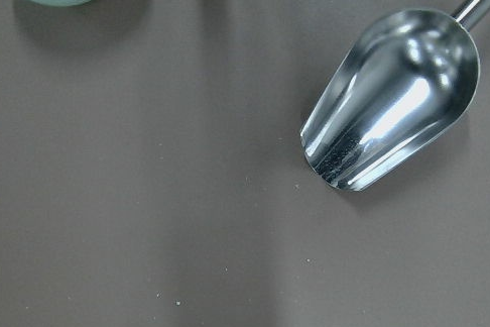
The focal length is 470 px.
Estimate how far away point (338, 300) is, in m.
0.385
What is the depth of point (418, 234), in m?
0.378
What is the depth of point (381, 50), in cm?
35.9
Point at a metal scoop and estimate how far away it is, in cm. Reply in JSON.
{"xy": [404, 82], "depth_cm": 36.0}
